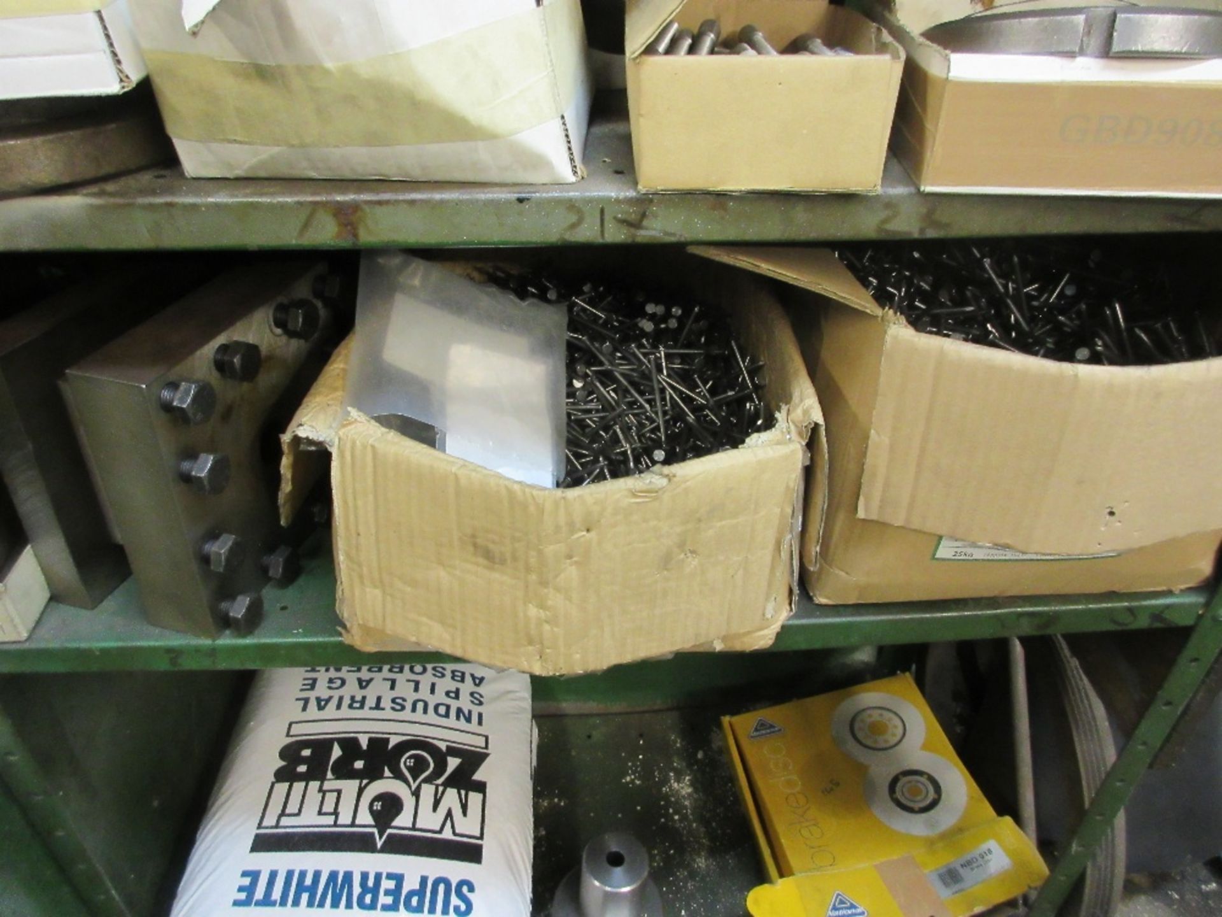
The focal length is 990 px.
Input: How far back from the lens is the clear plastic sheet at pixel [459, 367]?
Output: Around 0.731 meters.
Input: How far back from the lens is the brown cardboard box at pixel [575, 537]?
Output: Around 0.578 meters.
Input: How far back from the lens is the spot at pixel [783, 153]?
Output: Around 0.552 meters.
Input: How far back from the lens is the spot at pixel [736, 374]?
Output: Around 0.809 meters.
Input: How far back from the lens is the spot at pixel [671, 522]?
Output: Around 0.593 meters.
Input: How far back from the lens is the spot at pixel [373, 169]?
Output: Around 0.576 meters.
